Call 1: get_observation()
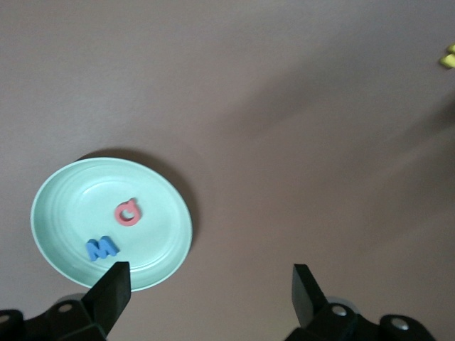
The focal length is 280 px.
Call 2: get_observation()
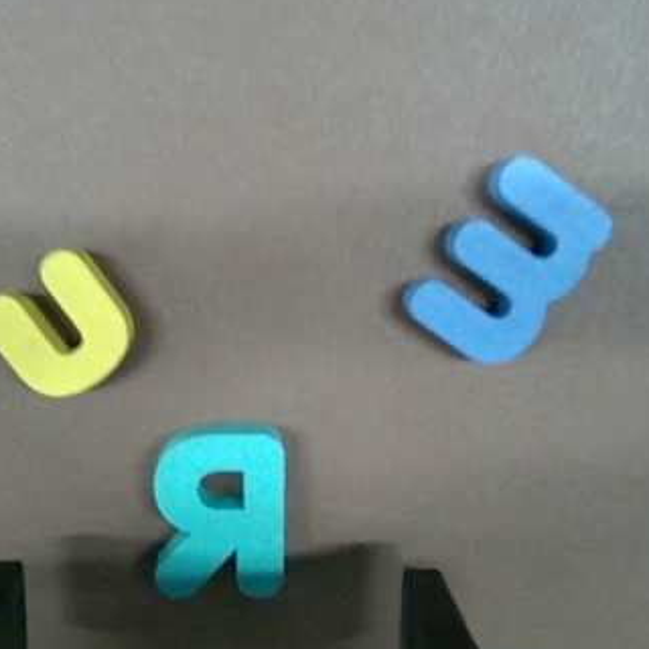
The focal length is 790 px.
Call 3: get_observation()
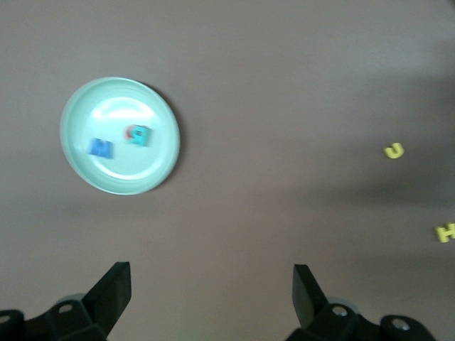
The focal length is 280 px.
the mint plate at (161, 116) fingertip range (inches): 14.3
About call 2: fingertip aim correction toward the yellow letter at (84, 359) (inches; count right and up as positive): -0.9, 2.2
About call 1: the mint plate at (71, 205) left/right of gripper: left
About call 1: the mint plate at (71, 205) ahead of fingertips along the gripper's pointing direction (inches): 7.6
